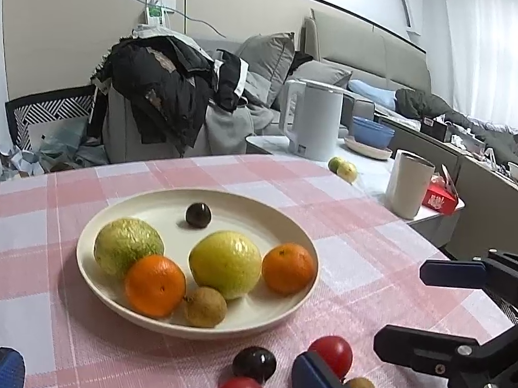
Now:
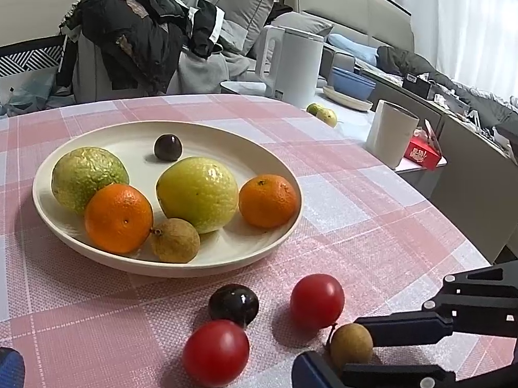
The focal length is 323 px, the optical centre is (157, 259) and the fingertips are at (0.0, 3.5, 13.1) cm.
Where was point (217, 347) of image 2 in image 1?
out of view
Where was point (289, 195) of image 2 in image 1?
[306, 263]
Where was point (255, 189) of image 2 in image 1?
[276, 258]
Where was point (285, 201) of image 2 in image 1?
[303, 269]
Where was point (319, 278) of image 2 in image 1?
[331, 339]
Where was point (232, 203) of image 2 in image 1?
[256, 272]
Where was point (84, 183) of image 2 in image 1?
[125, 252]
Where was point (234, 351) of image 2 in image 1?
out of view
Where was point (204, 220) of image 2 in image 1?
[231, 288]
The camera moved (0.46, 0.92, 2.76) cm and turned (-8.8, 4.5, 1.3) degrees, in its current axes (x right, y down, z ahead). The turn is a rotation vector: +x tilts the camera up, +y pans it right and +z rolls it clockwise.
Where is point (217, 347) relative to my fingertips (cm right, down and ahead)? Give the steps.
Same point in image 1: out of view, so can't triangulate
Depth ≈ 12.9 cm
Right of the camera ≈ 2.5 cm
Down from the camera ≈ 3.7 cm
From the fingertips = (right, down, depth) − fingertips = (2.5, 3.7, 12.9) − (0.0, 3.5, 13.1) = (2.5, 0.2, -0.2) cm
Would the fingertips close on that exact spot? maybe
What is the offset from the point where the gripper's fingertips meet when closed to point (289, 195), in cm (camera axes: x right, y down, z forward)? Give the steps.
Same point in image 1: (306, 263)
Lens distortion: too large to triangulate
Depth ≈ 20.8 cm
Right of the camera ≈ 9.1 cm
Down from the camera ≈ -4.4 cm
From the fingertips = (right, down, depth) − fingertips = (9.1, -4.4, 20.8) − (0.0, 3.5, 13.1) = (9.1, -7.9, 7.7) cm
Would the fingertips close on that exact spot? no
